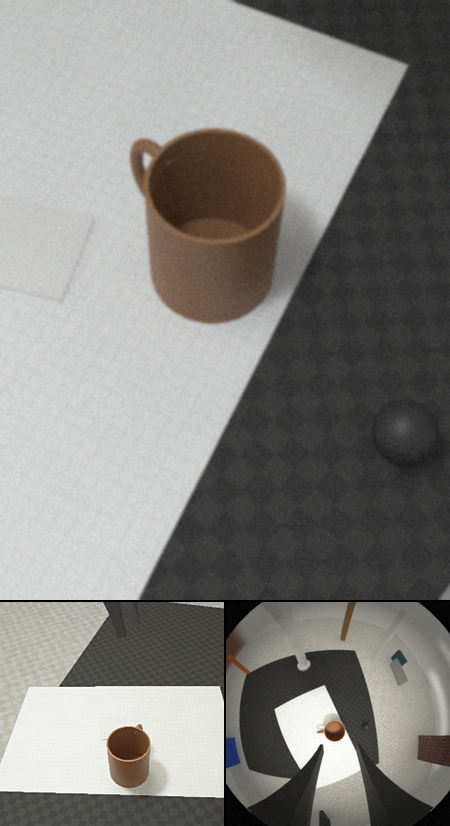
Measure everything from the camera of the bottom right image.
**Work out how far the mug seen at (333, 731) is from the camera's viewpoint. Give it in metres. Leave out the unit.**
0.438

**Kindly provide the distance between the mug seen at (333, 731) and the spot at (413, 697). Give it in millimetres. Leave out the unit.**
2652

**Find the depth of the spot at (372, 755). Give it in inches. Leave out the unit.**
17.7

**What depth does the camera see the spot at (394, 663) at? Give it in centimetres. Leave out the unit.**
153.7

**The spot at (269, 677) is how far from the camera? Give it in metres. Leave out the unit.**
0.428

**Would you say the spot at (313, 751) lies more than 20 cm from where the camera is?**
Yes

